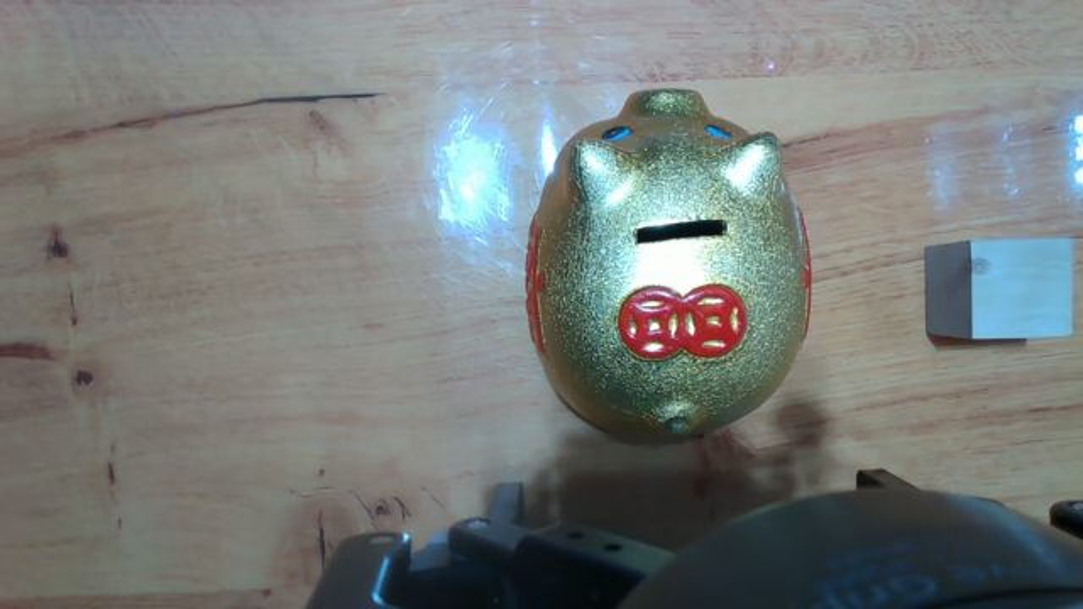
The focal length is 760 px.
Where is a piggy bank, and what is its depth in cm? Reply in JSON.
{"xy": [670, 271], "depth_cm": 30.4}
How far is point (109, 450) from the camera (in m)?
0.43
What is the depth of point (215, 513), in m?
0.43
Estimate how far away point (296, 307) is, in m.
0.43
